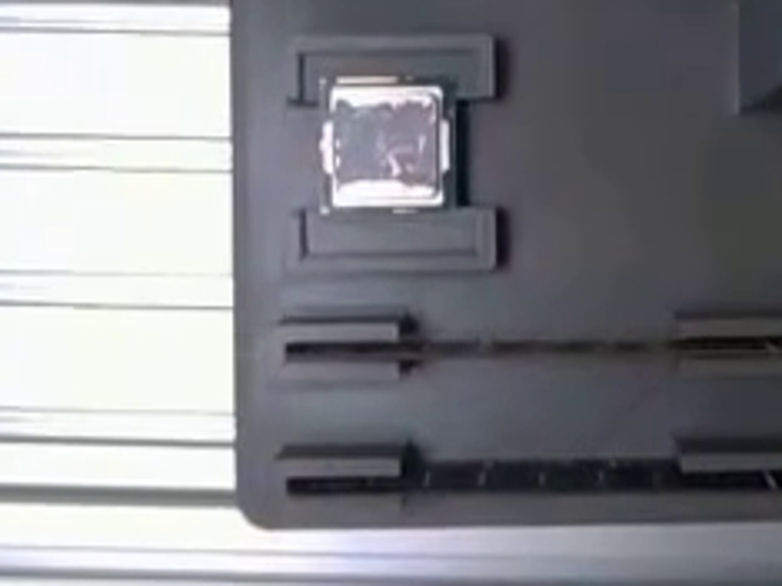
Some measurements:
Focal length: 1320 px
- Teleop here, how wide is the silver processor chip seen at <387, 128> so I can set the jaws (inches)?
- 1.4 inches
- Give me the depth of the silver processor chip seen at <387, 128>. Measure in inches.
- 14.1 inches
